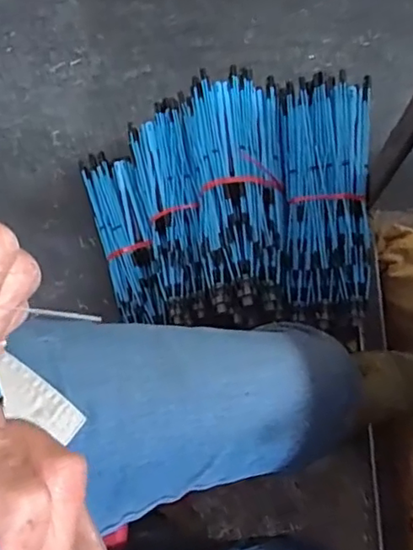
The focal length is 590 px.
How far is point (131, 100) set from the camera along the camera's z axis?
1.076 metres

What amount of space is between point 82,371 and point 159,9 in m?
0.895

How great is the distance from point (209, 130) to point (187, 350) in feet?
1.487

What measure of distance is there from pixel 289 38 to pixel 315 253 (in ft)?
1.833

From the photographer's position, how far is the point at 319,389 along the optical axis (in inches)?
17.29

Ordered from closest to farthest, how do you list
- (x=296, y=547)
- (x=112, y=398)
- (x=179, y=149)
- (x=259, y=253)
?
(x=112, y=398), (x=296, y=547), (x=259, y=253), (x=179, y=149)

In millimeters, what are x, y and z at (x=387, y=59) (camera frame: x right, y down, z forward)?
(331, -395, 1068)

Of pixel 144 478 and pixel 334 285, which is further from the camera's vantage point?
pixel 334 285

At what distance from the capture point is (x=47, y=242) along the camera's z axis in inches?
40.32

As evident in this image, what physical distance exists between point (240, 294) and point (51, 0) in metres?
0.776

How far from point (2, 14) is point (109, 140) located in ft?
1.121

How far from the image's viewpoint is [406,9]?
1075 millimetres

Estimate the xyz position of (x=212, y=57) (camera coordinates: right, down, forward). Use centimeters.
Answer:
(1.2, -39.4, 105.9)

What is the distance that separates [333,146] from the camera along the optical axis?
74.3 cm

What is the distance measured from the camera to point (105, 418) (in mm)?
403

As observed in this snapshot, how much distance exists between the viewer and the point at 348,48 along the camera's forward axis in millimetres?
1075

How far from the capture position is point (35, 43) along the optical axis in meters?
1.104

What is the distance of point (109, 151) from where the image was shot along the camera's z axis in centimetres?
104.5

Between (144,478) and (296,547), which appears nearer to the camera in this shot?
(144,478)

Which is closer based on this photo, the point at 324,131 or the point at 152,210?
the point at 324,131

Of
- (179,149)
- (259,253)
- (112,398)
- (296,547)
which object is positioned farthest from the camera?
(179,149)

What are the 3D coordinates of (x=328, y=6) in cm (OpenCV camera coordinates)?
(23.1, -50.9, 110.3)

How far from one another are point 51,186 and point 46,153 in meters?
0.063
